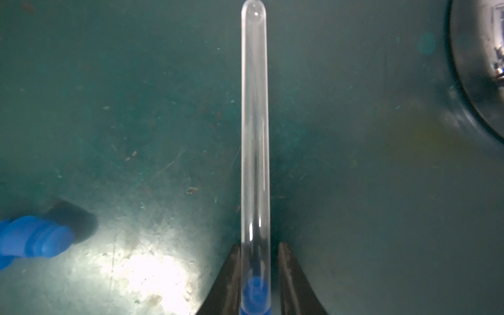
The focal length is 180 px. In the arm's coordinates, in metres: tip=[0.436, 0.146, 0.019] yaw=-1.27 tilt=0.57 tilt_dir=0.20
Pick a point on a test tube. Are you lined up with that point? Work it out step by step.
Test tube: at (256, 255)
Spot straight below the gripper: (259, 253)
Gap right in the picture: about -0.002 m
Gap up in the picture: about -0.002 m
Picture right, in the arm's axes = (cos(yaw), sin(yaw)) = (cos(-1.27), sin(-1.27)) = (0.296, -0.955)
Picture up, in the arm's axes = (-sin(yaw), cos(yaw)) = (0.955, 0.296)
Move = gap right * picture right + gap up * picture up = -0.002 * (0.296, -0.955) + (-0.002) * (0.955, 0.296) = (-0.003, 0.001) m
Goal = tip + move = (0.436, 0.146) + (-0.003, 0.001) = (0.433, 0.147) m
Length of the move = sqrt((-0.003)^2 + 0.001^2) = 0.003 m
Lined up (within 0.02 m)? 0.003 < 0.02, so yes
